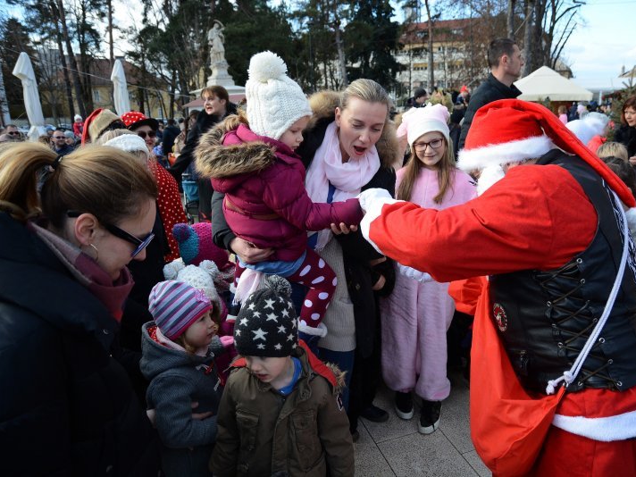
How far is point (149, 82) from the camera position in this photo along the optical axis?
35358mm

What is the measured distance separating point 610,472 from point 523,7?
2257 cm

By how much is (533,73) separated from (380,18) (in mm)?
23658

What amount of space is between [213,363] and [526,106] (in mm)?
1830

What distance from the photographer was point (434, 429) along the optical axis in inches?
116

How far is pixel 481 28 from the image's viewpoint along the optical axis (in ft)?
100.0

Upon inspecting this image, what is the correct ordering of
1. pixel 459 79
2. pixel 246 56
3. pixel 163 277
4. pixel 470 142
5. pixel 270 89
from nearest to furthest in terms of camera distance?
pixel 470 142 < pixel 270 89 < pixel 163 277 < pixel 246 56 < pixel 459 79

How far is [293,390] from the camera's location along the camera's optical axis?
1906mm

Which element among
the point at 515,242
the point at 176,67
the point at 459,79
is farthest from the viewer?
the point at 459,79

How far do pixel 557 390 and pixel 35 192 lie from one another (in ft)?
5.86

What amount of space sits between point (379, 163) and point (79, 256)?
169cm

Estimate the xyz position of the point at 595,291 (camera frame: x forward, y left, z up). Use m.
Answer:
(1.38, -0.90, -0.17)

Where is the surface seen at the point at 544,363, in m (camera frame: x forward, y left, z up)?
(1.51, -0.81, -0.44)

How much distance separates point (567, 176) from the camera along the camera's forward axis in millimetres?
1380

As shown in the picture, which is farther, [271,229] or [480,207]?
[271,229]

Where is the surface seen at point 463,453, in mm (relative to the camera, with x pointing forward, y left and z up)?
(2739, -930, -1375)

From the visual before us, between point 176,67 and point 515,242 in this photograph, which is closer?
point 515,242

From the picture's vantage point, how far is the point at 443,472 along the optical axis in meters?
2.60

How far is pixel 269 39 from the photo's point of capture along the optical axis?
87.9 feet

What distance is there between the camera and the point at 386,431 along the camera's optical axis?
9.73 ft

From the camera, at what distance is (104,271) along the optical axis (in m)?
1.31

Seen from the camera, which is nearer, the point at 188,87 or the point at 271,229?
the point at 271,229

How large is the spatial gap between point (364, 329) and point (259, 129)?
1.28m
